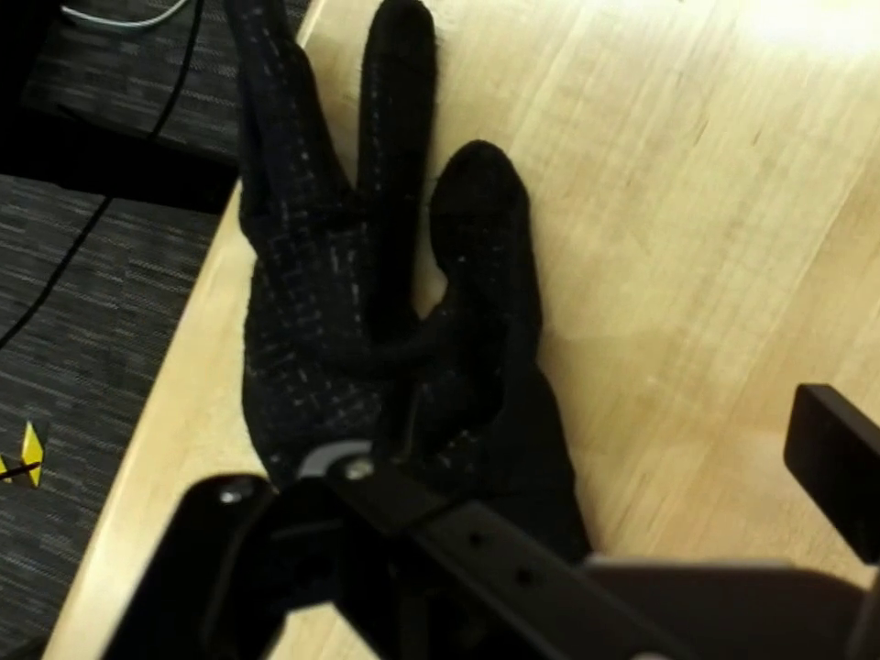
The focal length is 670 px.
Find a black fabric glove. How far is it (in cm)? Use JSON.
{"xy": [339, 324], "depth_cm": 19.2}
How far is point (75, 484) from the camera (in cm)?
142.3
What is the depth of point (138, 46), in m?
1.304
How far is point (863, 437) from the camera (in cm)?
13.0
